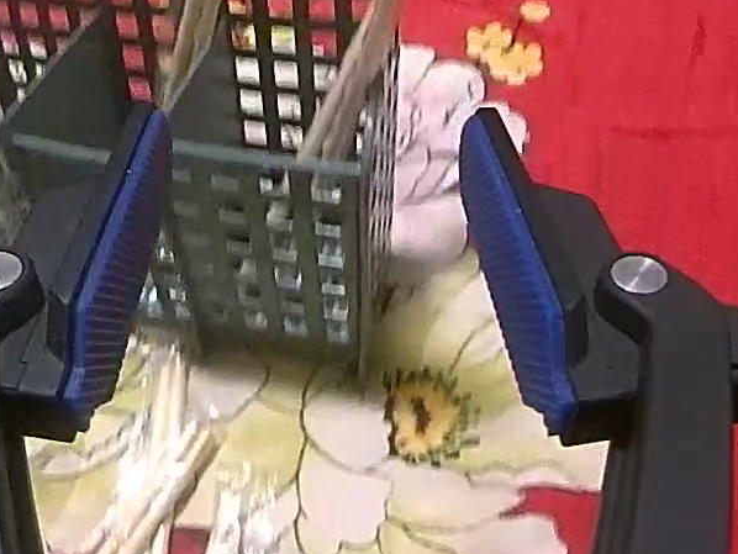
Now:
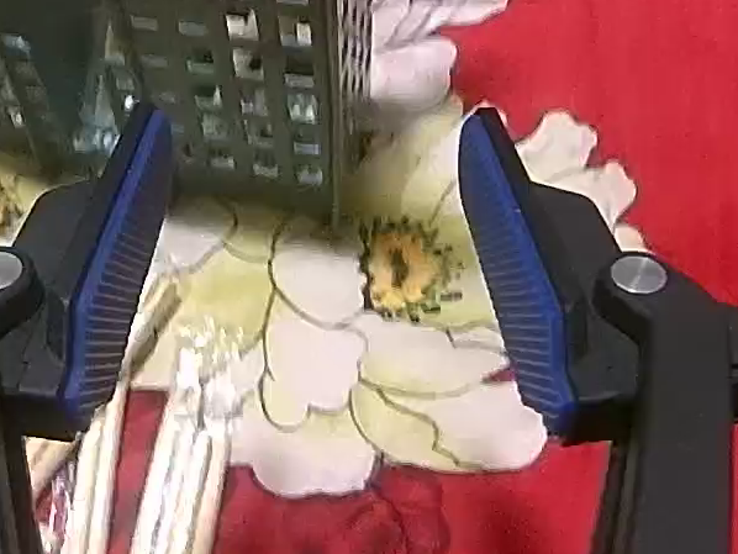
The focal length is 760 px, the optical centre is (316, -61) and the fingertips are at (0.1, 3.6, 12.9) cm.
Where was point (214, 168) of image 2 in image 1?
[246, 324]
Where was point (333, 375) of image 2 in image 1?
[362, 514]
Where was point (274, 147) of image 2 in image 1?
[306, 311]
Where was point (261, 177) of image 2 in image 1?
[290, 334]
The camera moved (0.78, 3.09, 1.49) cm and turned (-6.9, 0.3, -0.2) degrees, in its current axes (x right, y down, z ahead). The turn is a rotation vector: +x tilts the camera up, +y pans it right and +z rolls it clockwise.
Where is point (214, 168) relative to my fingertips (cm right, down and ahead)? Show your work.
Match in image 1: (246, 324)
Lens distortion: too large to triangulate
Depth ~ 23.6 cm
Right of the camera ~ -3.3 cm
Down from the camera ~ 7.4 cm
Offset = (right, down, depth) - fingertips = (-3.3, 7.4, 23.6) - (0.1, 3.6, 12.9) = (-3.4, 3.8, 10.7) cm
Between the fingers? no
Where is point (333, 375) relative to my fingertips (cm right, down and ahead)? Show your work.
Match in image 1: (362, 514)
Lens distortion: too large to triangulate
Depth ~ 19.0 cm
Right of the camera ~ 0.5 cm
Down from the camera ~ 12.4 cm
Offset = (right, down, depth) - fingertips = (0.5, 12.4, 19.0) - (0.1, 3.6, 12.9) = (0.4, 8.8, 6.1) cm
Between the fingers? no
